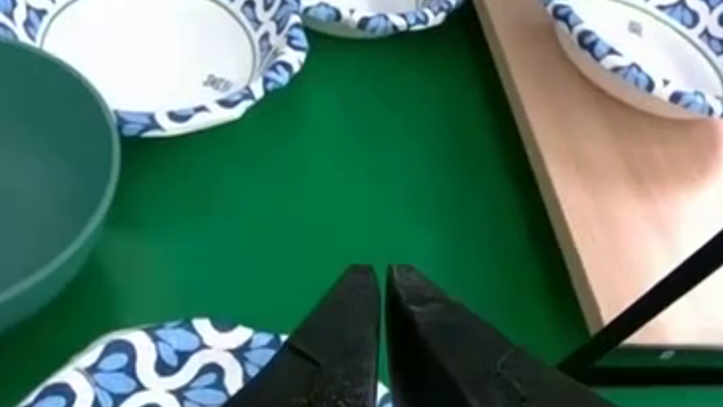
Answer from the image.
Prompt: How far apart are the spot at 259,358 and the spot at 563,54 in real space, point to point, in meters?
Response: 0.298 meters

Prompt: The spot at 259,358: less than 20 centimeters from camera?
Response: No

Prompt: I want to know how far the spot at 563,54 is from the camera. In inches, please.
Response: 17.3 inches

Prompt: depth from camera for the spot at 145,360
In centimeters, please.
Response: 24.9 centimeters

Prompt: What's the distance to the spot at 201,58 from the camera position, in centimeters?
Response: 40.4 centimeters

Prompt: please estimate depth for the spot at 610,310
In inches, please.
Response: 12.4 inches

